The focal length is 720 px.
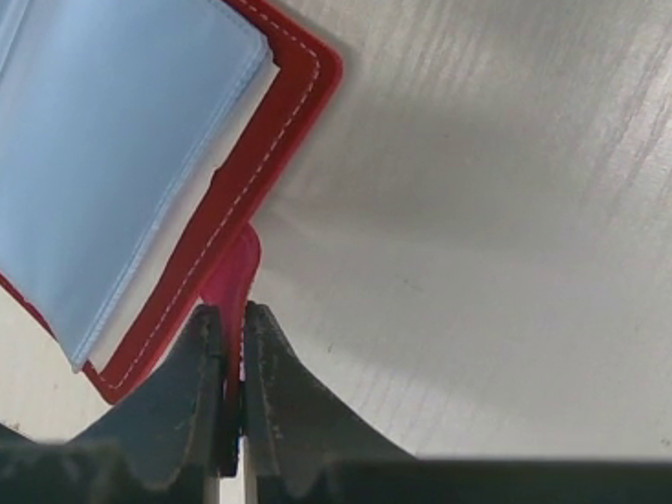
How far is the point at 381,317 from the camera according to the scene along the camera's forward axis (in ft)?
0.560

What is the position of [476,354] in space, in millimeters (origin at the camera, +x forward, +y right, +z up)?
(168, 31, -23)

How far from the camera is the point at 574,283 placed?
0.518ft

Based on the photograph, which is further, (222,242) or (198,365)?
(222,242)

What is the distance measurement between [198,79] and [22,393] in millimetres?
116

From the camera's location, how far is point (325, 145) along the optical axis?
16.2cm

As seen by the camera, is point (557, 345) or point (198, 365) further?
point (557, 345)

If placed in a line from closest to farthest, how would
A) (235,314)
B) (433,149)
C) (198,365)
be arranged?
(198,365)
(235,314)
(433,149)

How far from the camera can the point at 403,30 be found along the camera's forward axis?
0.152 meters

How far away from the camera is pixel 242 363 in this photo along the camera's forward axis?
0.108m

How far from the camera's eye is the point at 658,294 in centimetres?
15.4

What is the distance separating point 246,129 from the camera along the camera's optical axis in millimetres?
158

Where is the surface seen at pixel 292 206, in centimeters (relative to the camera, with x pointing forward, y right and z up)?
(16.8, -1.1, 1.1)

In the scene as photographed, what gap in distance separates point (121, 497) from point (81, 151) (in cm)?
14.4

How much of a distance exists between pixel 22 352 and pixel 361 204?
0.369 ft

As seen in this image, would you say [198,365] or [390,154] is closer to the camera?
[198,365]

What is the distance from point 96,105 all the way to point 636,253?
122 mm

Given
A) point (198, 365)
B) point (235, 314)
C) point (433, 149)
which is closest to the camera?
point (198, 365)

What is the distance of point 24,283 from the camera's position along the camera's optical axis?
0.596 feet

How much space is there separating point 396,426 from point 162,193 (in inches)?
3.13

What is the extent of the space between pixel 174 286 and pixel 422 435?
0.069 meters

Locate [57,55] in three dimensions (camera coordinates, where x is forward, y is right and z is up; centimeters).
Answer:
(16.2, -6.6, 4.7)

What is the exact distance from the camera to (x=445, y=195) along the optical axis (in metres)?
0.159
